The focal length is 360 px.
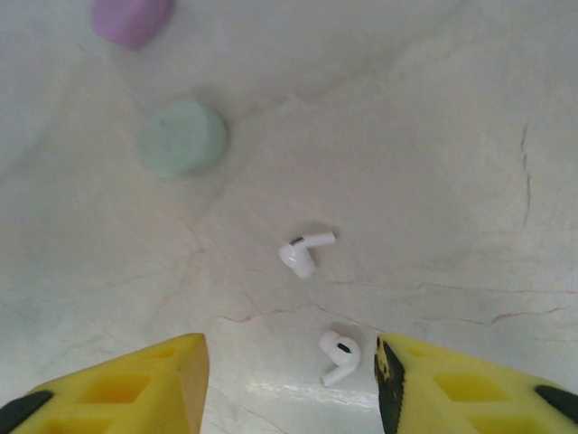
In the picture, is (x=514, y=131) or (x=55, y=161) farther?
(x=55, y=161)

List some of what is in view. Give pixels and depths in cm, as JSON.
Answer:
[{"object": "mint case", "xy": [182, 136], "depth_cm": 20.9}, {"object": "purple case", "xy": [132, 18], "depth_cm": 23.0}]

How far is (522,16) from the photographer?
15.6 centimetres

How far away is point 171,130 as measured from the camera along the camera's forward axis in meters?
0.212

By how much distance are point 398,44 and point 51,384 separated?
0.636 feet

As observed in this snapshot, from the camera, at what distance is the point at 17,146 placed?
1.087 ft

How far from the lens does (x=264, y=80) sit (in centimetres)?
21.4

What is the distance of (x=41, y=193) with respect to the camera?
0.316 metres

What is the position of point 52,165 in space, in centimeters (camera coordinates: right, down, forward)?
(-20.3, -4.7, 30.8)

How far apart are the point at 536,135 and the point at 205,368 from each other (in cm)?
16.4

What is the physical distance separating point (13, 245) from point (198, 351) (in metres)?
0.349

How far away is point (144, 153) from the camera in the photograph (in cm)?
22.4

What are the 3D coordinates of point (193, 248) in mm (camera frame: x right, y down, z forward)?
(-62, 20, 241)

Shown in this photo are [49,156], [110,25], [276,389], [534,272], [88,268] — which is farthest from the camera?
[49,156]

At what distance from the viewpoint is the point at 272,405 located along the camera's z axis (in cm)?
21.7

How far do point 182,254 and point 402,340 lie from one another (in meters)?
0.189

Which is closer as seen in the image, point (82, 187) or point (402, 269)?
point (402, 269)

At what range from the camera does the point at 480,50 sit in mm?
164
